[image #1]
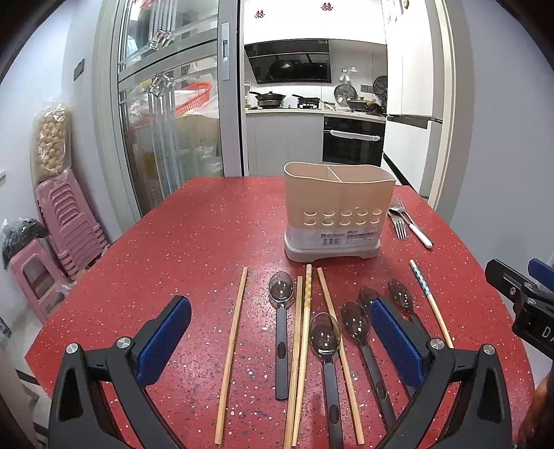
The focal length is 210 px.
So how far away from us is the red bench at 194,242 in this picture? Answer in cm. Around 36.8 centimeters.
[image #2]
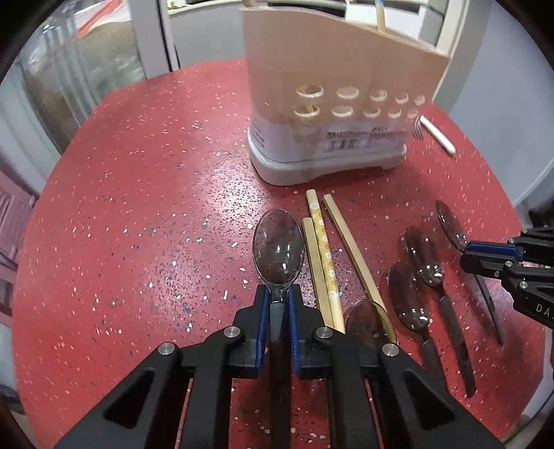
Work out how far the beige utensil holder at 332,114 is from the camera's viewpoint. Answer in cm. Around 11.7 centimeters.
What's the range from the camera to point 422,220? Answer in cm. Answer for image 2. Around 16.1 centimeters.
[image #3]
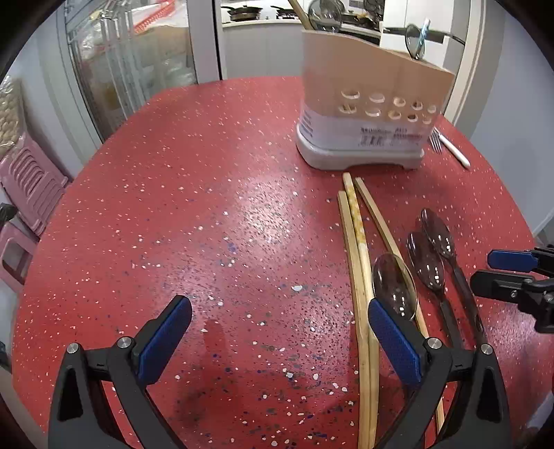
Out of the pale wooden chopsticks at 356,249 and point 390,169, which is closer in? The pale wooden chopsticks at 356,249.
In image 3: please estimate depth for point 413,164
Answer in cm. Around 20.4 centimeters.
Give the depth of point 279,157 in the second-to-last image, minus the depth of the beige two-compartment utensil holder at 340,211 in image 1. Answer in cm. -12.3 centimeters.
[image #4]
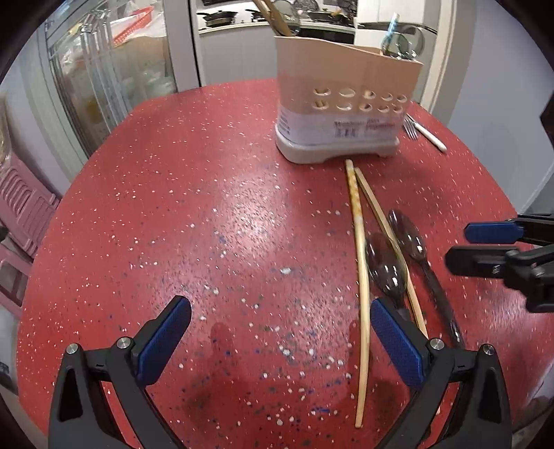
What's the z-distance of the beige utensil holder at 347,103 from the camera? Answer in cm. Around 16.5 centimeters.
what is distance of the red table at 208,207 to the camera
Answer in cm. Around 18.4 centimeters.
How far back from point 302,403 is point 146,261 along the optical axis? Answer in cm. Around 5.5 centimeters.
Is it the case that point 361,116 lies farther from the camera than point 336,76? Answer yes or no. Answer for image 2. Yes.
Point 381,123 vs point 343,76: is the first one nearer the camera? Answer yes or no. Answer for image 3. No.
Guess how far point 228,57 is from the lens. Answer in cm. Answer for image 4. Around 123.5 centimeters.
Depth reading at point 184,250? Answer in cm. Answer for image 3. Around 15.2 centimeters.
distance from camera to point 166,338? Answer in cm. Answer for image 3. Around 7.7 centimeters.
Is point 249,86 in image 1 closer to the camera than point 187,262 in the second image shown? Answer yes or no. No.
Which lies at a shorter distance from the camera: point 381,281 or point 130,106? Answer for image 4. Point 381,281.
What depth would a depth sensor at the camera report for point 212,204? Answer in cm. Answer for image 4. Around 18.6 centimeters.
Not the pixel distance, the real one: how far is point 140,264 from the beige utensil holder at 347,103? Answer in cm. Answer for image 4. Around 23.3 centimeters.
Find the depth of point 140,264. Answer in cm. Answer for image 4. Around 15.1 centimeters.
